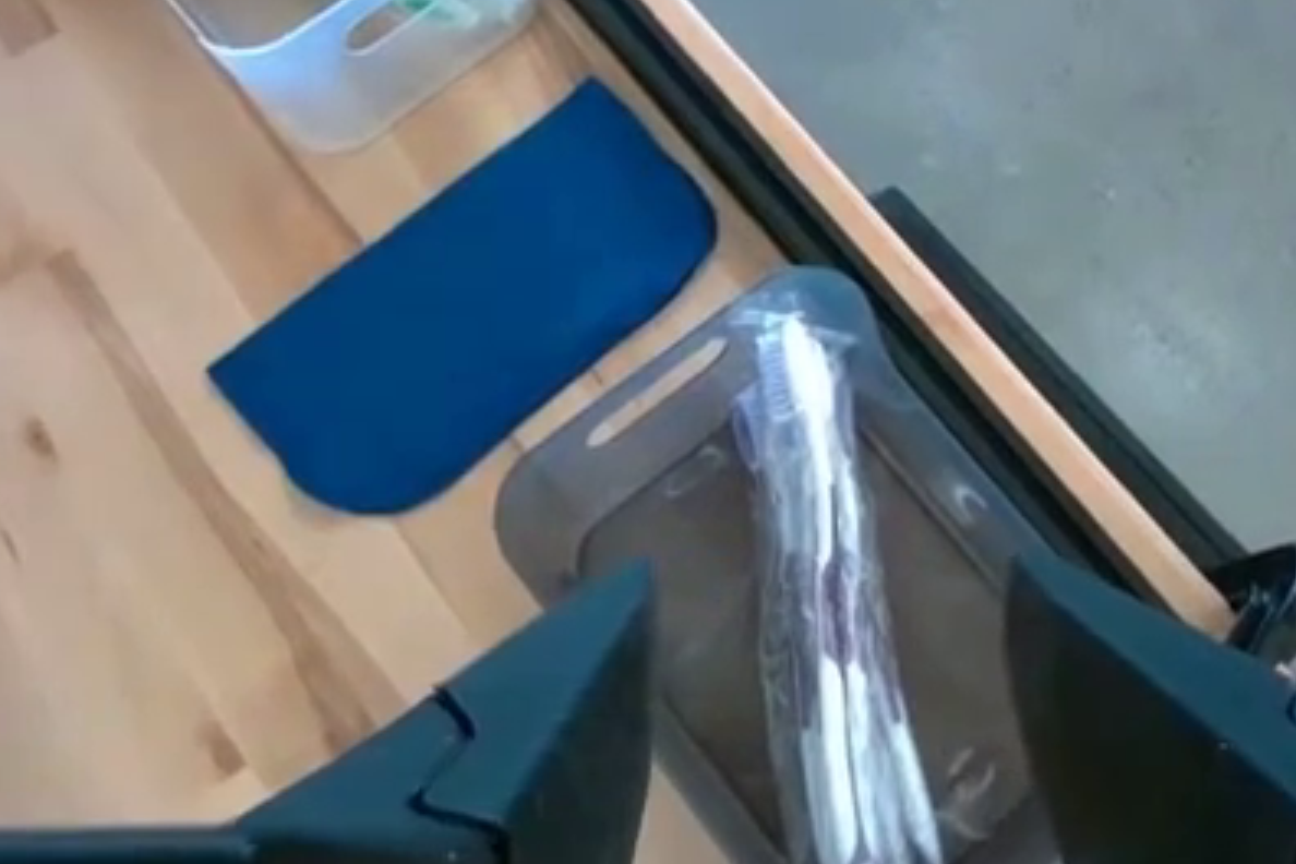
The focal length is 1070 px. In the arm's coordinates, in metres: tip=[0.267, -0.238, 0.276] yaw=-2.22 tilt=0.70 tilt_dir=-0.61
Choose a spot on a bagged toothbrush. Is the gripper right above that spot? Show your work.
Bagged toothbrush: pixel (849, 780)
Going straight down, the gripper lands at: (814, 737)
Error right in the image ≈ 0.010 m
Error up in the image ≈ -0.012 m
Image right, in the arm's axes = (cos(yaw), sin(yaw)) = (cos(-2.22), sin(-2.22)) = (-0.605, -0.797)
Image up, in the arm's axes = (-sin(yaw), cos(yaw)) = (0.797, -0.605)
Move = error right × image right + error up × image up = 0.010 × (-0.605, -0.797) + (-0.012) × (0.797, -0.605) = (-0.016, -0.001) m
Target = tip + move = (0.267, -0.238) + (-0.016, -0.001) = (0.251, -0.239) m
Length of the move = √((-0.016)² + (-0.001)²) = 0.016 m
Lined up (within 0.02 m)? 0.016 < 0.02, so yes
